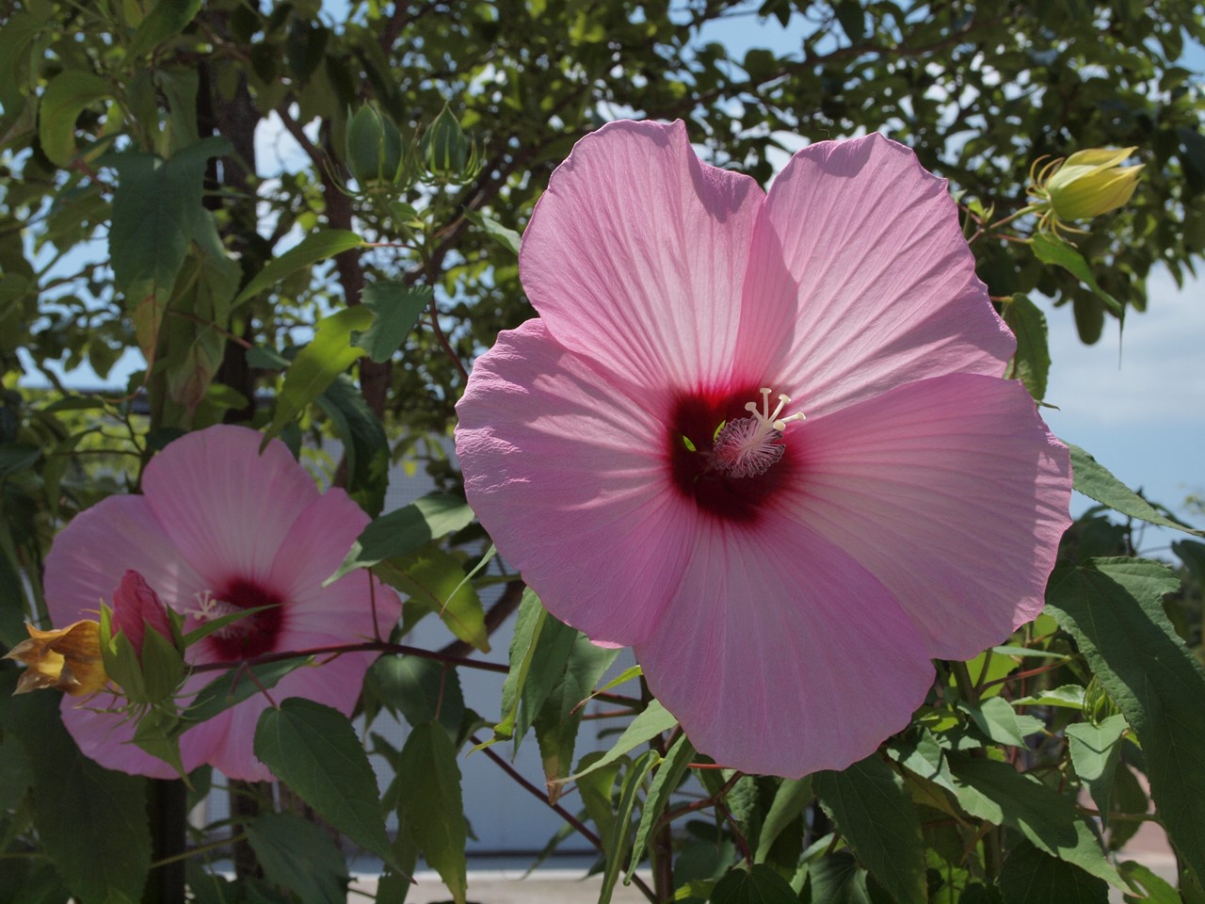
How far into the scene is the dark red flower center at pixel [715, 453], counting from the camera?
About 23.5 inches from the camera.
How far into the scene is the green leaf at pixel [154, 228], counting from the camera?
About 28.0 inches from the camera.
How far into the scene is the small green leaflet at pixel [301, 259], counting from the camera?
About 26.5 inches from the camera.
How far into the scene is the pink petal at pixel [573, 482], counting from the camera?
About 20.6 inches from the camera.
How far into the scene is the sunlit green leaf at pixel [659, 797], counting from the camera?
About 22.4 inches from the camera.
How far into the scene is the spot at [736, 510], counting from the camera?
About 23.2 inches from the camera.
